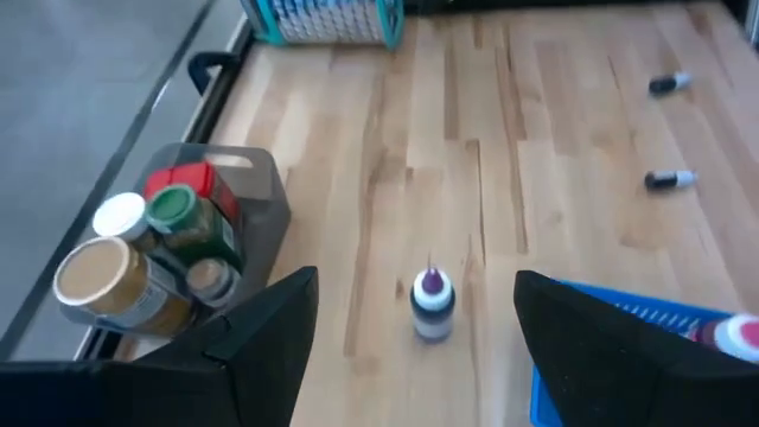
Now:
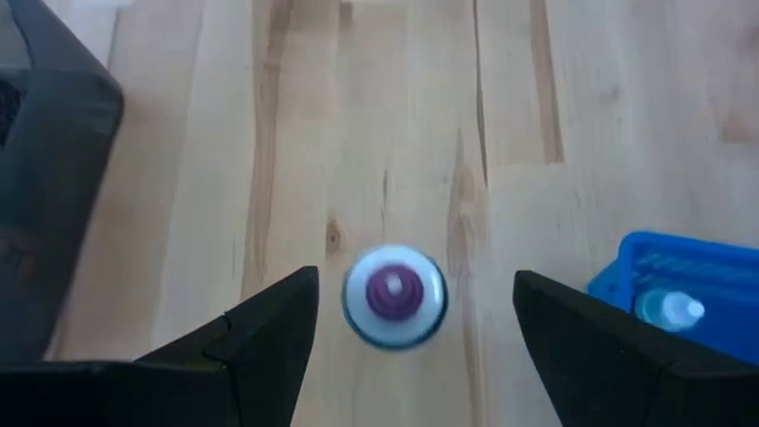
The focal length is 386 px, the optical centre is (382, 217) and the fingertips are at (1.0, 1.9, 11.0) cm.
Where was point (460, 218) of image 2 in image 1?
[470, 283]
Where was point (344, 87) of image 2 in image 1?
[407, 211]
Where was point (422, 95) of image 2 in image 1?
[450, 215]
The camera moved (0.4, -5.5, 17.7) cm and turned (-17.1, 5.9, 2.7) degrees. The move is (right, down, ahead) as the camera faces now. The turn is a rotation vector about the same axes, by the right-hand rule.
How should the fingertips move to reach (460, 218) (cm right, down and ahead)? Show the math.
Same point in image 1: (470, 283)
Lens distortion: small
Corrected for the turn = (470, 283) rotated by (17.1, -5.9, -2.7) degrees = (429, 163)
Shift in y = 163 - 218 = -55 px
Pixels from centre = 163 - 217 = -54 px
Depth = (focal length * move down - pixels from centre * move ahead) / shift = (386 * (-5.5) - (-54) * 17.7) / (-55) = (-2123 - (-955.8)) / (-55) = -1167.2 / (-55) = 21.2 cm
Right of the camera = (x - centre x) * depth / focal length = (460 - 382) * 21.2 / 386 = 4.3 cm
Down from the camera = (y - centre y) * depth / focal length = (218 - 217) * 21.2 / 386 = 0.1 cm
Offset = (right, down, depth) - fingertips = (4.3, 0.1, 21.2) - (1.0, 1.9, 11.0) = (3.3, -1.8, 10.2) cm
Between the fingers? no
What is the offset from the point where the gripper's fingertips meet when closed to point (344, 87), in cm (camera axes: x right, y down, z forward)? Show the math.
Same point in image 1: (407, 211)
Lens distortion: small
Corrected for the turn = (407, 211) rotated by (17.1, -5.9, -2.7) degrees = (364, 91)
Shift in x = 364 - 344 = 20 px
Pixels from centre = 364 - 382 = -18 px
Depth = (focal length * move right - pixels from centre * move ahead) / shift = (386 * 0.4 - (-18) * 17.7) / 20 = (154.4 - (-318.6)) / 20 = 473 / 20 = 23.6 cm
Right of the camera = (x - centre x) * depth / focal length = (344 - 382) * 23.6 / 386 = -2.3 cm
Down from the camera = (y - centre y) * depth / focal length = (87 - 217) * 23.6 / 386 = -7.9 cm
Offset = (right, down, depth) - fingertips = (-2.3, -7.9, 23.6) - (1.0, 1.9, 11.0) = (-3.3, -9.8, 12.6) cm
Between the fingers? no
